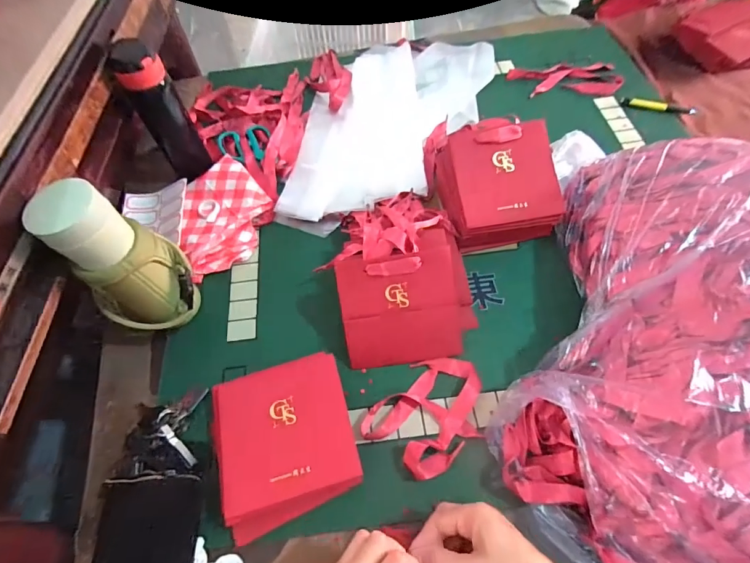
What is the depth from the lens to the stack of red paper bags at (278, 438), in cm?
45.4
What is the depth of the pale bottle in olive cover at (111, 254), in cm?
47.4
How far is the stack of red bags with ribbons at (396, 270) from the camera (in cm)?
53.5
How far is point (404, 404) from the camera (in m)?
0.468
